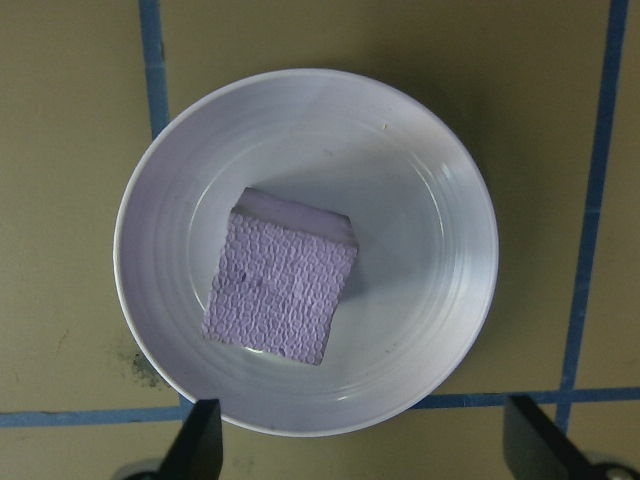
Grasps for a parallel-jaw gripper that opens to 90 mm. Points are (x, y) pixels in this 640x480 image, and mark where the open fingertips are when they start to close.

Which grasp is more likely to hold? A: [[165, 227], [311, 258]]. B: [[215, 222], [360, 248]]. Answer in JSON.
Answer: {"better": "B", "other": "finger_hits_object"}

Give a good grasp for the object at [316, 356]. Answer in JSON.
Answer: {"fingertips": [[202, 247], [354, 289]]}

